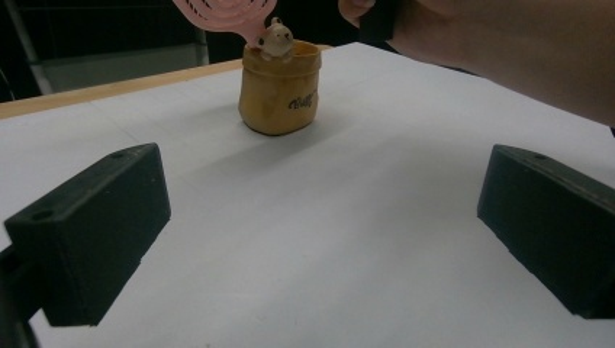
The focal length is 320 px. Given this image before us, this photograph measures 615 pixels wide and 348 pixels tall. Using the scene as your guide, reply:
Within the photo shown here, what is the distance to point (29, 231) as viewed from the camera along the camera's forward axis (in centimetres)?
5.2

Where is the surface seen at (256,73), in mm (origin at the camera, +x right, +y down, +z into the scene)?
(-48, -94, 291)

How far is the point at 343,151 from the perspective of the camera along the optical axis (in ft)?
0.999

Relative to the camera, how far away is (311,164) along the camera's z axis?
0.927 ft

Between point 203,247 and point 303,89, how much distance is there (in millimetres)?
180

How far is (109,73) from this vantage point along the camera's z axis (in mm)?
1532

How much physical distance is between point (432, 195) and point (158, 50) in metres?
1.778

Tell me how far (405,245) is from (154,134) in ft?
0.815

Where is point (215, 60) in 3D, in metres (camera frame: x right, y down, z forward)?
(-0.535, -0.661, 1.812)

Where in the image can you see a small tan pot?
(280,90)

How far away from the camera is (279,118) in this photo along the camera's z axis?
0.305 meters

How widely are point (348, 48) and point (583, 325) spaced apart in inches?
23.04

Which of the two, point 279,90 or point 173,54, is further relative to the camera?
point 173,54

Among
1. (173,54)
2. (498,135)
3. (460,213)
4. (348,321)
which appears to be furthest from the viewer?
(173,54)

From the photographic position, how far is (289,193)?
24.6 centimetres

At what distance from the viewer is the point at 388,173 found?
28.1 centimetres

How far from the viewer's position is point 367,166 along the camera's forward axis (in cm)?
28.7

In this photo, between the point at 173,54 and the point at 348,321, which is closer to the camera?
the point at 348,321
